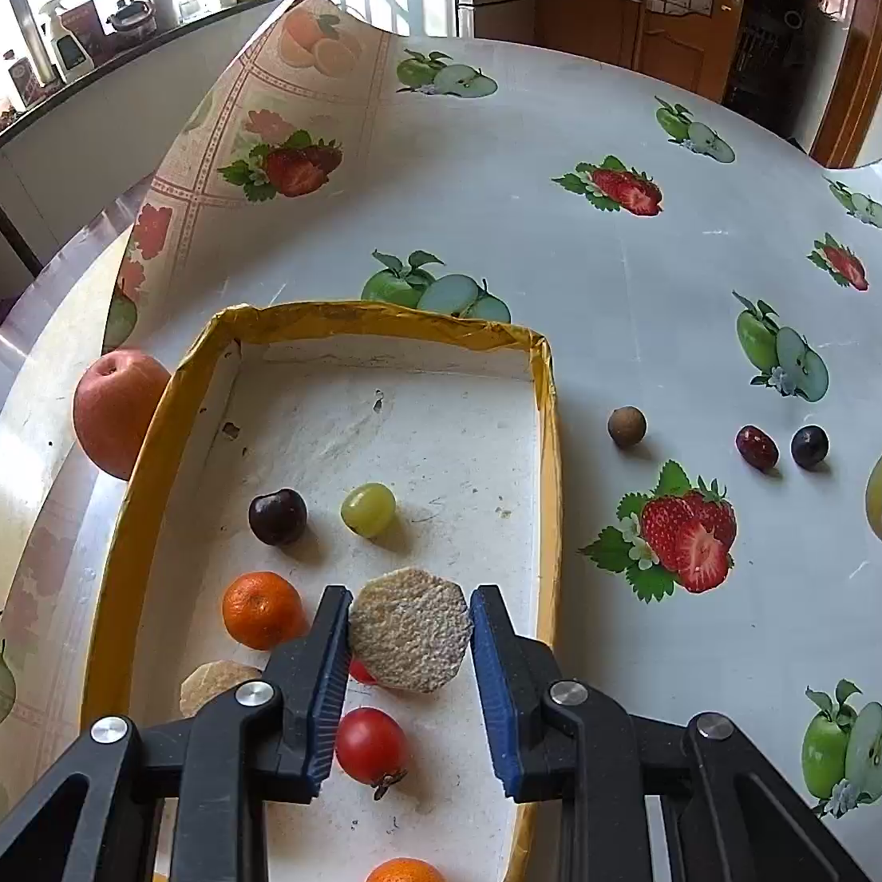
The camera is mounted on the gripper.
Query: Which image direction, left or right, takes a centred tool away from the dark round fruit at (276, 517)?
Options: right | left
Result: right
Query: Is the small orange fruit at (263, 615) closest to the left or right edge of the photo?
Options: left | right
Result: left
